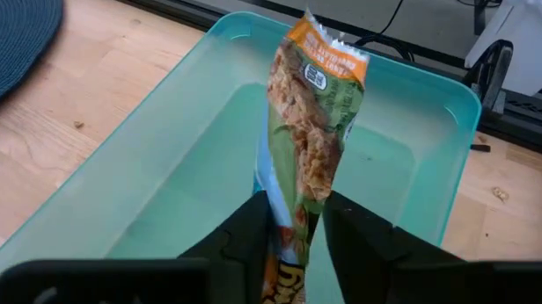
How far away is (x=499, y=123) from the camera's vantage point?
0.23m

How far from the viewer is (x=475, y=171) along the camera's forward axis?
220 mm

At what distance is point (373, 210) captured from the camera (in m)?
0.21

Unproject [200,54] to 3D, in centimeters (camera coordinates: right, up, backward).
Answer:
(-5.2, 7.1, -20.9)

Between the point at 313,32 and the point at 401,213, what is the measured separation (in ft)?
0.53

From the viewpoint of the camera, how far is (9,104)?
271 millimetres

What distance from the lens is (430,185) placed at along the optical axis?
0.20 metres

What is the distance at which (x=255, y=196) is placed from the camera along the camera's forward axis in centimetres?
9.8

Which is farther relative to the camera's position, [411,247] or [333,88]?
[333,88]

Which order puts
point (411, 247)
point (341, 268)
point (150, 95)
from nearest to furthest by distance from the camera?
point (411, 247)
point (341, 268)
point (150, 95)

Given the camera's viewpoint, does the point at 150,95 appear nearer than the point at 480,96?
Yes

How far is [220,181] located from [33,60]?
243 mm

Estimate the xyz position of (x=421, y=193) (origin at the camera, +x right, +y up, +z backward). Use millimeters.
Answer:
(109, -31, -208)

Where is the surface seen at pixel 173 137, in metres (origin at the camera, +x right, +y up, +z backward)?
(-0.084, 0.012, -0.245)

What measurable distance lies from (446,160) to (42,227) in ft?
0.83

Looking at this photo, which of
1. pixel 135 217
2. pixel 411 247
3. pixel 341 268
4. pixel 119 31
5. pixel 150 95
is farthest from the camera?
pixel 119 31

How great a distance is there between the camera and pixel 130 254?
0.654ft

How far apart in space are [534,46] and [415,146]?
44.00 inches

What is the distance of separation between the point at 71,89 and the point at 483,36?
1393 mm

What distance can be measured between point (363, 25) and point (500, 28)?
2.245 feet

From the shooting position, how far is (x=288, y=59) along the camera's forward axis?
94 millimetres

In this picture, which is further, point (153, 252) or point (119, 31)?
point (119, 31)

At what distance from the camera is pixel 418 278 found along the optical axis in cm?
5.0
